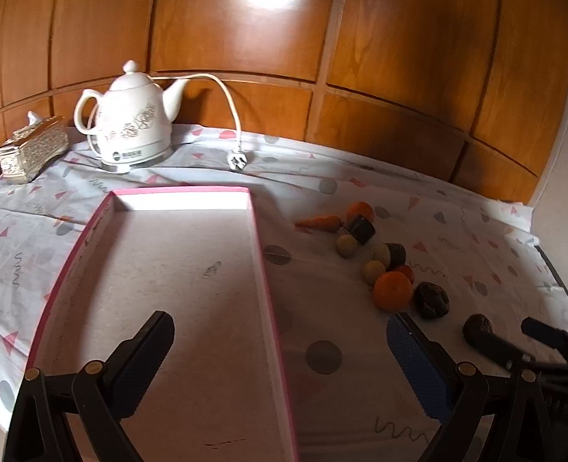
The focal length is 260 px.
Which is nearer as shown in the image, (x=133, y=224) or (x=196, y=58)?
(x=133, y=224)

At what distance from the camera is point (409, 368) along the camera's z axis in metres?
0.078

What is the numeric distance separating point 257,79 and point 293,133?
0.468ft

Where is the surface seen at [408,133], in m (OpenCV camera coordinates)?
(0.280, -0.220, 0.496)

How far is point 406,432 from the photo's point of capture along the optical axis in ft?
0.438

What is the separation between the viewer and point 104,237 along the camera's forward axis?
9.58 inches

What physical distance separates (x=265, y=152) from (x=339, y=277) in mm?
332

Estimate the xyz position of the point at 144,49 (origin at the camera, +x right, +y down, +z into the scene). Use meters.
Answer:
(-0.308, -0.408, 0.400)

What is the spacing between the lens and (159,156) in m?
0.418

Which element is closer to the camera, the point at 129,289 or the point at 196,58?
the point at 129,289

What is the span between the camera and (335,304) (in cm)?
23.3

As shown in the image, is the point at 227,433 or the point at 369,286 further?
the point at 369,286

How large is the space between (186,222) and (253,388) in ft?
0.671

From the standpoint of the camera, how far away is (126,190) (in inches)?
11.13

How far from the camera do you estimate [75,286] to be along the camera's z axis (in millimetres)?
178

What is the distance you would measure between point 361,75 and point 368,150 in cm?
17.1

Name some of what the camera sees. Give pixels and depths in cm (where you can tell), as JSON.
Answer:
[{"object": "white electric kettle", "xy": [132, 122], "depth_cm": 34.0}, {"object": "carrot", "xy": [319, 222], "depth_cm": 32.2}, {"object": "shallow pink-rimmed tray", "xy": [192, 294], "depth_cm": 21.0}, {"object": "gold tissue box", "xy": [33, 149]}]

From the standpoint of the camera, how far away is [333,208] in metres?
0.372
